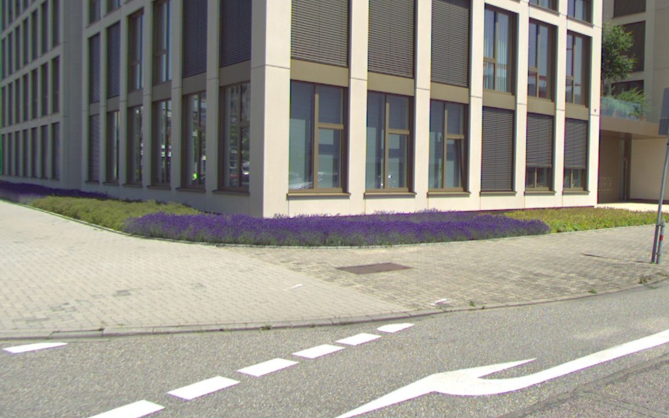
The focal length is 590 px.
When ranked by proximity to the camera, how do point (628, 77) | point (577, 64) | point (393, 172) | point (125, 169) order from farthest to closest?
point (628, 77) > point (577, 64) > point (125, 169) > point (393, 172)

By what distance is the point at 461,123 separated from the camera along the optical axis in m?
20.6

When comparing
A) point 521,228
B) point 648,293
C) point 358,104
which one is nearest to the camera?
point 648,293

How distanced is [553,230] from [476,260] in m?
6.58

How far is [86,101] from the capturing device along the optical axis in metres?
28.2

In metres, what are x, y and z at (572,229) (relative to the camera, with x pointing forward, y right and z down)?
(17.35, 7.07, 0.60)

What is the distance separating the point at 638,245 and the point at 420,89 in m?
7.97

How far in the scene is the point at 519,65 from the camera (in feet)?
71.7

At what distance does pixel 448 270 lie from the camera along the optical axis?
33.1ft

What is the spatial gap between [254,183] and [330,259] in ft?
18.6

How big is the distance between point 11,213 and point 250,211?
8.16 meters

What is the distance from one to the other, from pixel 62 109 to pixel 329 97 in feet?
66.5

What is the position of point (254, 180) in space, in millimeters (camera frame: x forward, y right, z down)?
(15782, -2100, -748)

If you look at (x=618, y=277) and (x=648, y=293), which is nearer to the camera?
(x=648, y=293)

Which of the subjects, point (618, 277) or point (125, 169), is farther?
point (125, 169)

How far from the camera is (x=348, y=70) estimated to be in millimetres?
16989

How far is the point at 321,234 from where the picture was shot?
40.2ft

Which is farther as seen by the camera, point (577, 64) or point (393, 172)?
point (577, 64)

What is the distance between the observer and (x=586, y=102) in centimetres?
2530

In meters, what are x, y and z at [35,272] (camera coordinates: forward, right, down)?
(9.16, -4.49, 0.91)

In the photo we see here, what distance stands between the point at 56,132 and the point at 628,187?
1335 inches

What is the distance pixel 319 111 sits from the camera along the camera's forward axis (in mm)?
17036

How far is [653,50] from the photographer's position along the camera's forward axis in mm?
34842
